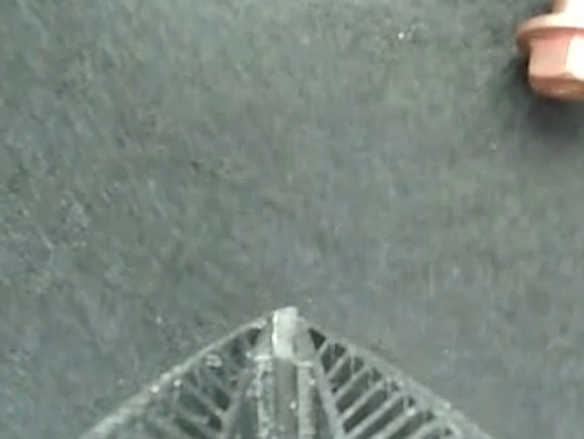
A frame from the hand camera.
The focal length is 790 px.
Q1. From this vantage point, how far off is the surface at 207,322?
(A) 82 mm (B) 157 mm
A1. B

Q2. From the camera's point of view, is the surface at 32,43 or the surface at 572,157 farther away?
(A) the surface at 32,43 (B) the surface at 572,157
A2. A

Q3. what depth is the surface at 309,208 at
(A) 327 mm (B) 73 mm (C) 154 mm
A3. C

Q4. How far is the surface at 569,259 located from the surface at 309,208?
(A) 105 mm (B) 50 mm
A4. B

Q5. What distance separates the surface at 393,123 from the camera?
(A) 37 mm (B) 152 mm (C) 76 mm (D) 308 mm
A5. B

